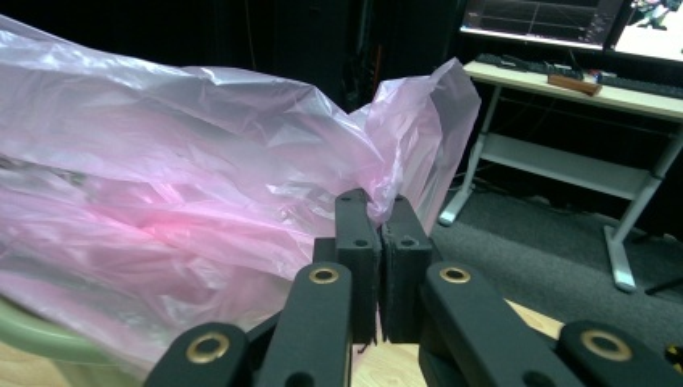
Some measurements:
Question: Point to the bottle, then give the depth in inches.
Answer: I don't see a bottle.

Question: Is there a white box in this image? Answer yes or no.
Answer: no

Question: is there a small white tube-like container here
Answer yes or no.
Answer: no

Question: Give a pixel on the bag, and its distance along the optical axis in inches.
Answer: [177, 210], 6.3 in

